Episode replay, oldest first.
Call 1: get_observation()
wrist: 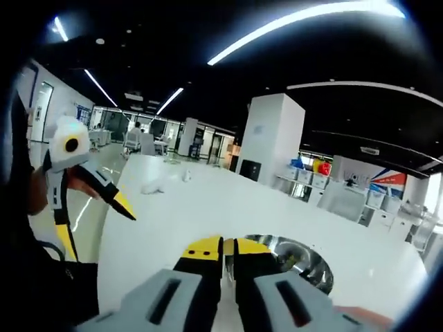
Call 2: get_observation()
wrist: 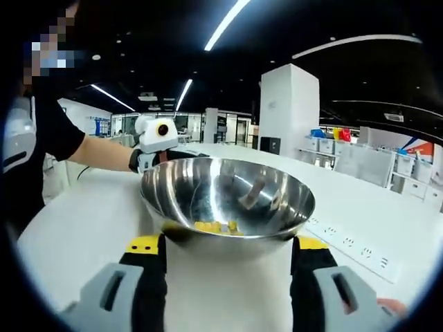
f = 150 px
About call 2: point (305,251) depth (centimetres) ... 7
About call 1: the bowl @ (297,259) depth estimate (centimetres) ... 22
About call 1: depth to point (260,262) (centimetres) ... 7
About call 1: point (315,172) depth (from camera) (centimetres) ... 215
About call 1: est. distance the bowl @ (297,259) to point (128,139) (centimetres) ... 572
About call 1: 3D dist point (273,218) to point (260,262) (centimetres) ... 60
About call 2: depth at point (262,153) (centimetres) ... 120
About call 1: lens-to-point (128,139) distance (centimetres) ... 435
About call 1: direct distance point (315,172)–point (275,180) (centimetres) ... 100
